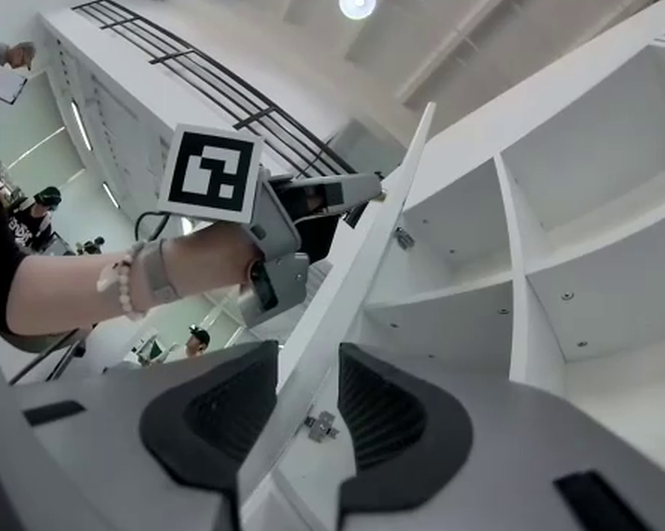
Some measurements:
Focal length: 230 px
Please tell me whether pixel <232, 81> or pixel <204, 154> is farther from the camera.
pixel <232, 81>
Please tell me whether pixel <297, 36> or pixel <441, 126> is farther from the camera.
pixel <441, 126>
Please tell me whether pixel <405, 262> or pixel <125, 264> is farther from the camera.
pixel <405, 262>
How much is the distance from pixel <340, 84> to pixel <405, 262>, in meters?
3.81
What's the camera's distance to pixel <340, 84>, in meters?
2.99
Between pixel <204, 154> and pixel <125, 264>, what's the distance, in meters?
0.13
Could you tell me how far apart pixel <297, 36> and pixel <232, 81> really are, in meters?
1.84
